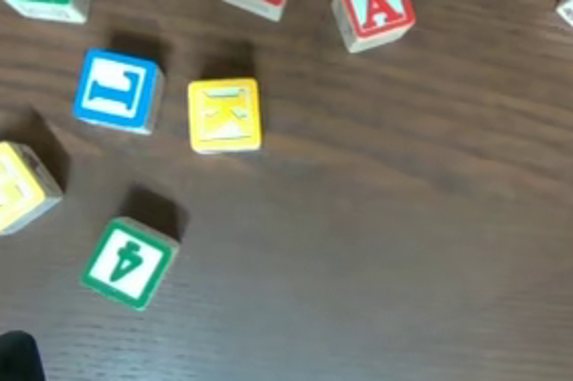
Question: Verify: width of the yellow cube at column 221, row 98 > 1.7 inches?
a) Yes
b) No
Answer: b) No

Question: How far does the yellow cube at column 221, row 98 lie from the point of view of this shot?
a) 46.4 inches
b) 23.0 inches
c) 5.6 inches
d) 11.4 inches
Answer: d) 11.4 inches

